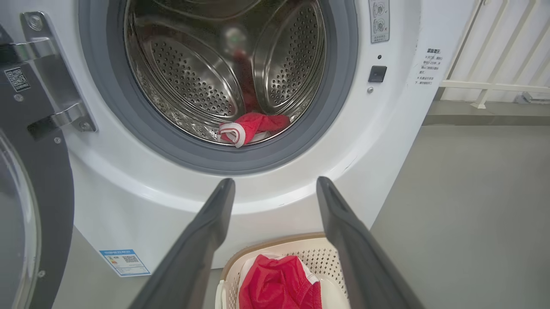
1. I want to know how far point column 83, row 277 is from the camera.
43.9 cm
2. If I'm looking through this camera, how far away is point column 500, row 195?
68.0 cm
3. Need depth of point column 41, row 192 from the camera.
20.0 cm
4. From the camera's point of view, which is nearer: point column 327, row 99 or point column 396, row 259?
point column 327, row 99
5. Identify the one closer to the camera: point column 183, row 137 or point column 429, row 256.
point column 183, row 137
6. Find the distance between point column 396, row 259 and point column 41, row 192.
65.4 cm
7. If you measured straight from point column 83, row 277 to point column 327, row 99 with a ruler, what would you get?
62.6 cm
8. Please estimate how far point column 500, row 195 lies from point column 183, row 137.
100.0 cm
